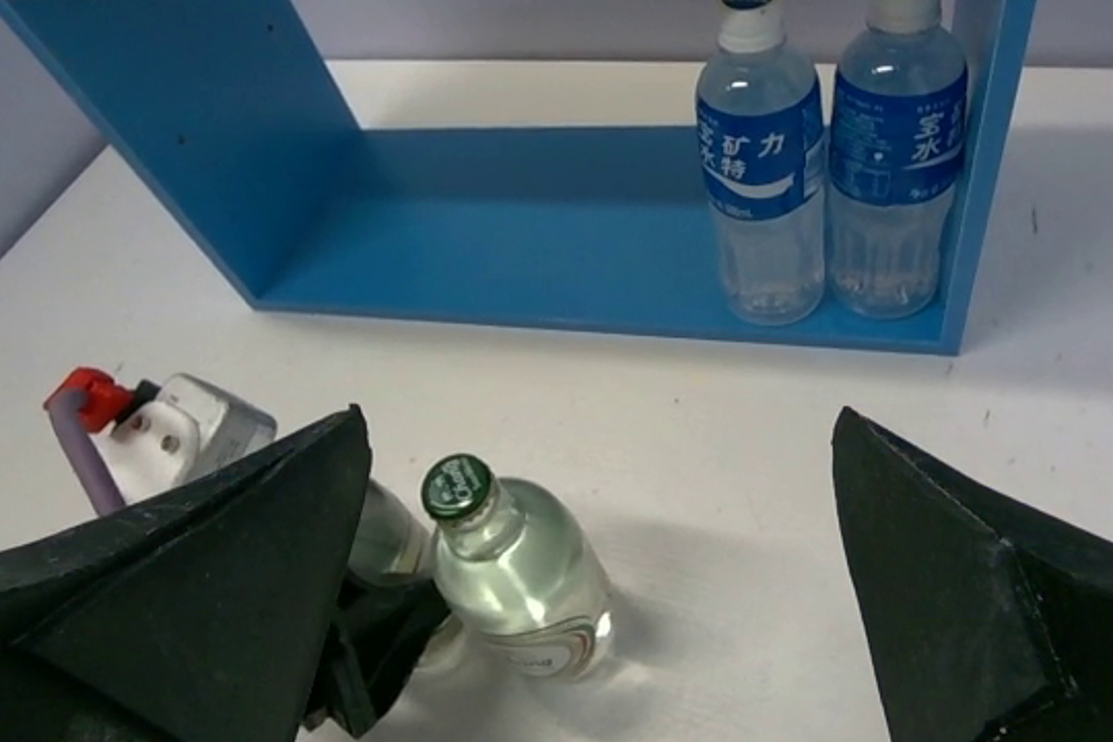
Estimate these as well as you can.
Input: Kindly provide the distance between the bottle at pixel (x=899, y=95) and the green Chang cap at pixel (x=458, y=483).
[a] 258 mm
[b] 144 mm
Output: a
